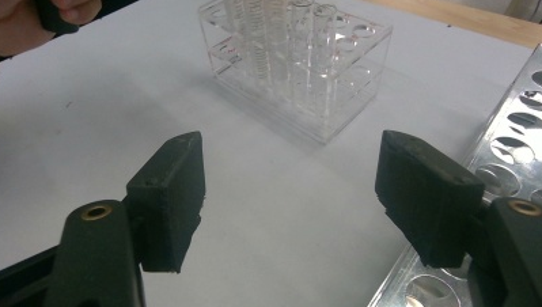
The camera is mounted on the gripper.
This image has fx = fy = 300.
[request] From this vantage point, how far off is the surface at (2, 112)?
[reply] Around 31.2 cm.
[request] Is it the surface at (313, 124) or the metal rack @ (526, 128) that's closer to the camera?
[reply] The metal rack @ (526, 128).
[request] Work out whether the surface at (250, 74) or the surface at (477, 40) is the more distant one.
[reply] The surface at (477, 40).
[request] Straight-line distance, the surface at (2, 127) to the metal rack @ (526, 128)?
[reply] Around 43.4 cm.
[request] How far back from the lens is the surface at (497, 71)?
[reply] Around 29.7 cm.
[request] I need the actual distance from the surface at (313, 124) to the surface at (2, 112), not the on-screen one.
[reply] Around 32.9 cm.
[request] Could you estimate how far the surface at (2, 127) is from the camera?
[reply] Around 29.7 cm.
